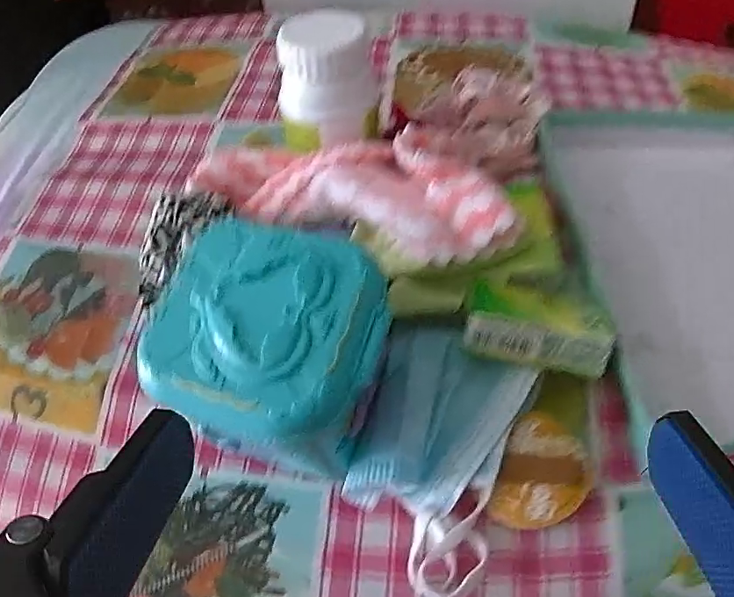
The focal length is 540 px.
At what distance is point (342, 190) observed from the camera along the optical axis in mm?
264

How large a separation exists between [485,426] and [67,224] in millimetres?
293

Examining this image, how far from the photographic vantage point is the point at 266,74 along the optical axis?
0.410 m

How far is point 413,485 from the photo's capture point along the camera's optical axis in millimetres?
200

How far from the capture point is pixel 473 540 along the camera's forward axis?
0.667 feet

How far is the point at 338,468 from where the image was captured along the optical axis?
0.680 feet

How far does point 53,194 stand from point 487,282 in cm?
30.8

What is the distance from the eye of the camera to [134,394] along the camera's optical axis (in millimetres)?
258

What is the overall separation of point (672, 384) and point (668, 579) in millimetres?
97

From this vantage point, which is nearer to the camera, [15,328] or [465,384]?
[465,384]

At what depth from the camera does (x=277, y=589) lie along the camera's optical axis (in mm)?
200

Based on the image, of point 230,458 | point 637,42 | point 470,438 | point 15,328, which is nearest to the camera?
point 470,438

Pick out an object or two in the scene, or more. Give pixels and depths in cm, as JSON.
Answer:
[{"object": "green tissue pack", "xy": [539, 343], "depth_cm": 21.6}, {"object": "pink fluffy cloth", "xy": [385, 194], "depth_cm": 25.8}, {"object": "blue face mask", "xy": [438, 413], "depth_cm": 22.1}, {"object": "teal plastic case", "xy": [267, 330], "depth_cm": 17.4}, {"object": "white-capped bottle", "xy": [326, 80], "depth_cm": 26.6}]

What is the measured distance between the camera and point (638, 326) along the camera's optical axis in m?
0.254

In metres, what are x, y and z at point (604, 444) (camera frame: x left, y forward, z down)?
(-0.108, 0.226, 0.069)

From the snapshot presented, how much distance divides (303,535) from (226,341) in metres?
0.100

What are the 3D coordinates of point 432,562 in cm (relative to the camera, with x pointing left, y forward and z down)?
(-2.5, 20.2, 10.9)

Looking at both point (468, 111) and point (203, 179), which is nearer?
point (203, 179)
